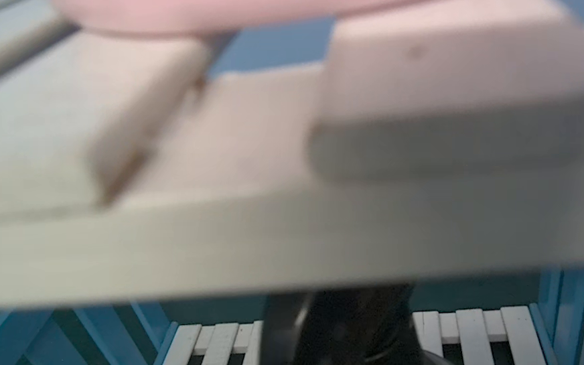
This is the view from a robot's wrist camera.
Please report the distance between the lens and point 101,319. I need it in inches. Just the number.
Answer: 12.5
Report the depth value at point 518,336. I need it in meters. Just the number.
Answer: 0.308
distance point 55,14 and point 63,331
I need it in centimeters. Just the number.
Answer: 25.6
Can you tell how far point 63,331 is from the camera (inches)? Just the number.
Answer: 11.1
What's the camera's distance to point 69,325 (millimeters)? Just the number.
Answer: 288
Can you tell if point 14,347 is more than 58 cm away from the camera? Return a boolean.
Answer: False
